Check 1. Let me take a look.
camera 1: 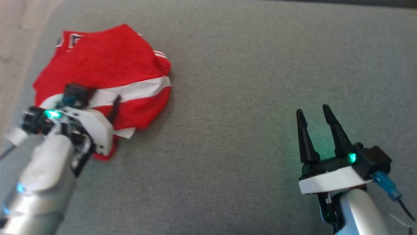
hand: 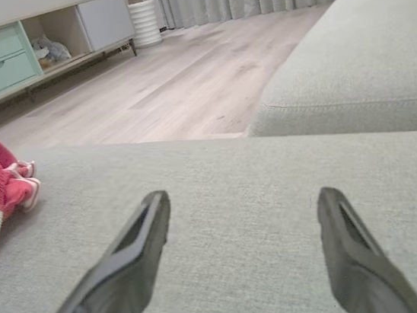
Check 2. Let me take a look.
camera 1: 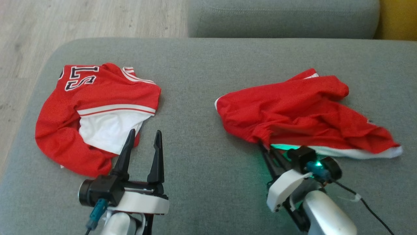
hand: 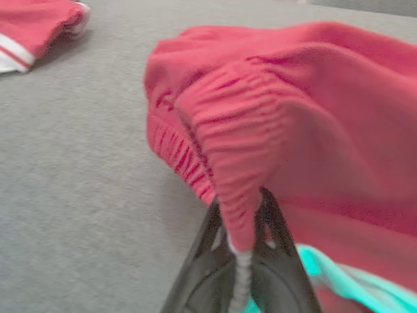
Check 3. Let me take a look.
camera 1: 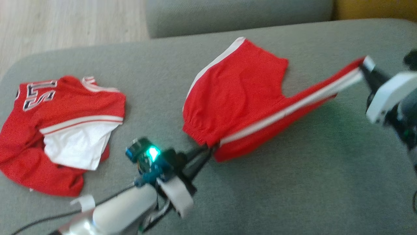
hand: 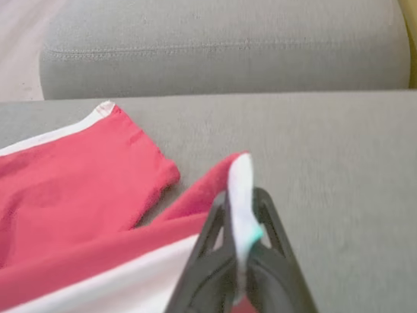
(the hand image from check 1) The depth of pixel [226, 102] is 1.62 metres.
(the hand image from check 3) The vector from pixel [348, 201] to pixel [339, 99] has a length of 0.14 metres.
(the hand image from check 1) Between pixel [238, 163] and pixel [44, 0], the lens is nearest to pixel [238, 163].
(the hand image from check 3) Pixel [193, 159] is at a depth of 0.32 metres.
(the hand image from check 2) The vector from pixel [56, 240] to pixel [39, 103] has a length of 0.12 metres.
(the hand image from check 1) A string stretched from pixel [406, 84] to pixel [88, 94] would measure 2.12 metres.
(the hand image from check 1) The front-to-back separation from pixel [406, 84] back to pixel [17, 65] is 1.70 metres.
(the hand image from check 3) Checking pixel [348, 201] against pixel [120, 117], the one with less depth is pixel [348, 201].
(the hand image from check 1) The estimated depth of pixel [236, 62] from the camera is 2.19 metres.
